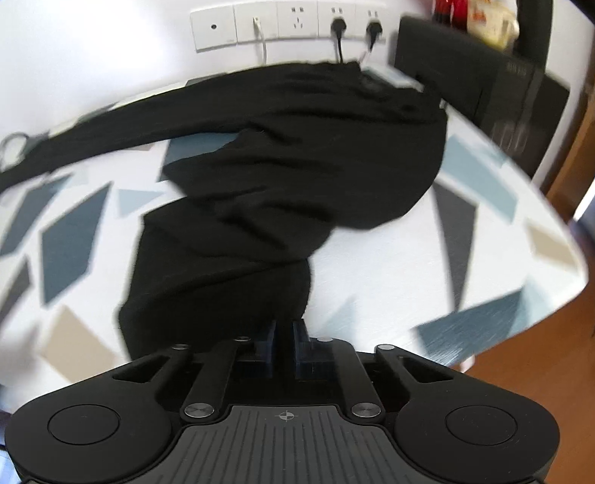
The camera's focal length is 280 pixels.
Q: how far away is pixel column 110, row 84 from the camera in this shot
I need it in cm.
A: ~44.2 centimetres.
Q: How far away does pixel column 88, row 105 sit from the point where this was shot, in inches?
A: ~17.7 inches.
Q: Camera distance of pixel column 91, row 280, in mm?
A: ~193 millimetres.
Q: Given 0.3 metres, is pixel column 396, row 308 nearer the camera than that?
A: Yes.
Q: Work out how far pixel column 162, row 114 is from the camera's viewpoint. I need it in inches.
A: ~14.5 inches.
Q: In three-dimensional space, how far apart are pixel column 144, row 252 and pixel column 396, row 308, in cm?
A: ~19.4 centimetres.
